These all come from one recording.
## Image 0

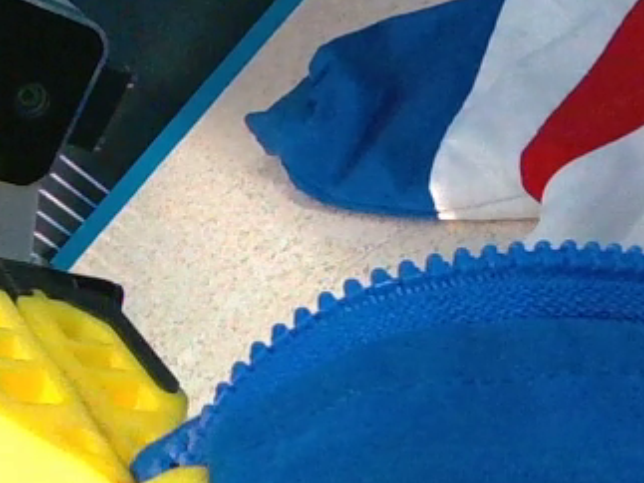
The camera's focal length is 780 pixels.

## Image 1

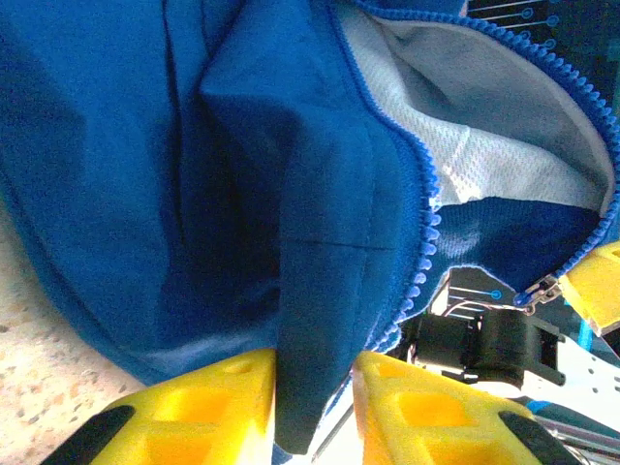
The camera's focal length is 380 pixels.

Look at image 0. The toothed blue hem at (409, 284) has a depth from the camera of 9.1cm.
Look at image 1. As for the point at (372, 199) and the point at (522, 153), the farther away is the point at (522, 153).
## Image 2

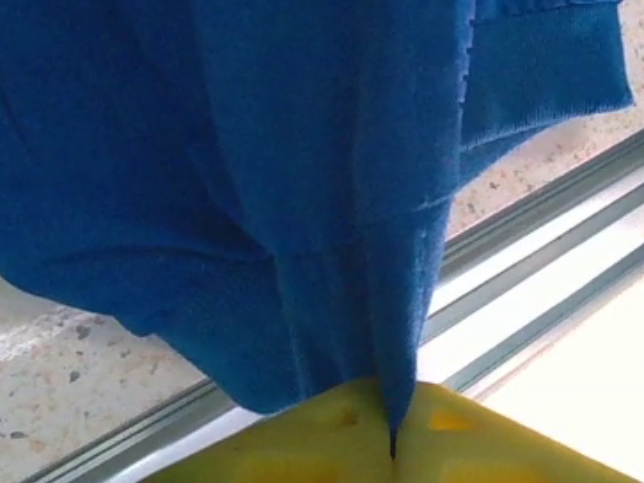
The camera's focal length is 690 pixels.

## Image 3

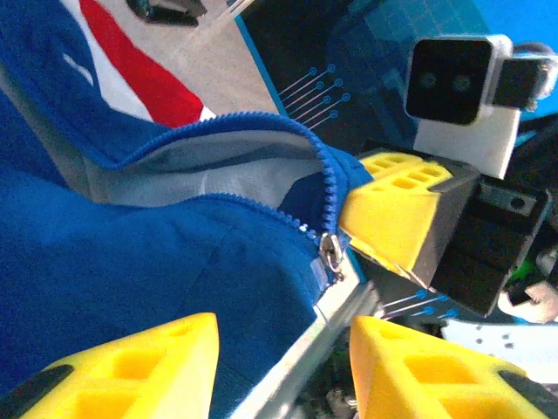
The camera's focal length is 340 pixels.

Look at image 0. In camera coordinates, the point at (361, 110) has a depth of 46.7cm.
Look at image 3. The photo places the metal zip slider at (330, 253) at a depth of 12.5cm.
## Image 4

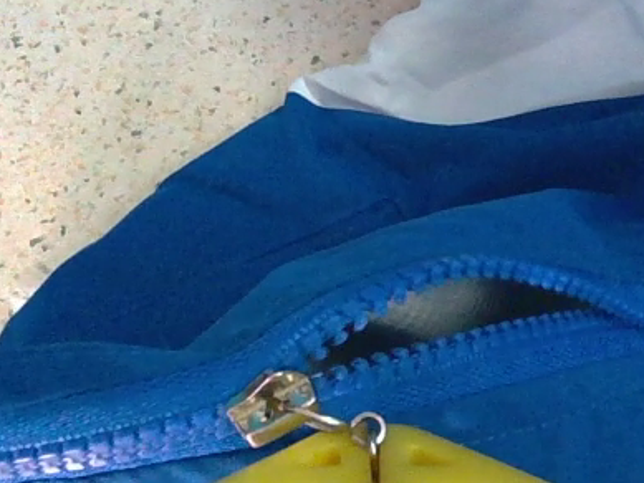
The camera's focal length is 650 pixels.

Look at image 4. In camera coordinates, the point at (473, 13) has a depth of 21.6cm.
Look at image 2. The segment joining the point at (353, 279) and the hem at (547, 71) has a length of 17.8cm.
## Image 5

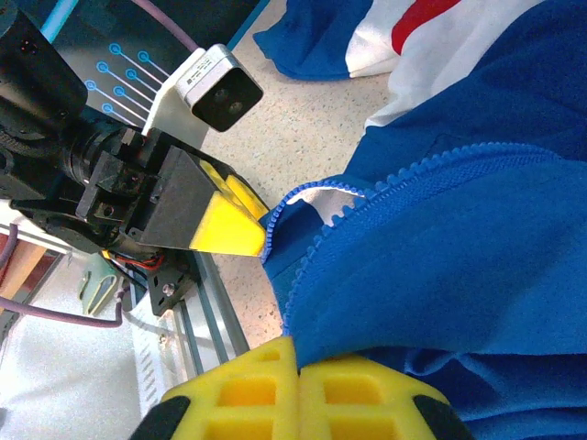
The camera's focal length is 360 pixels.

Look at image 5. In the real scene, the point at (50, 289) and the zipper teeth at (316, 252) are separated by 76.4cm, point to point.
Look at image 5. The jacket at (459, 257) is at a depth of 8.1cm.
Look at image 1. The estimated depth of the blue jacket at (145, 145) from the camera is 9.8cm.
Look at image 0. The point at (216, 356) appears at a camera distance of 45.8cm.
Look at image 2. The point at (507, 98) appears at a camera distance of 24.0cm.
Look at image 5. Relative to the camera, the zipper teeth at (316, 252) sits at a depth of 9.3cm.
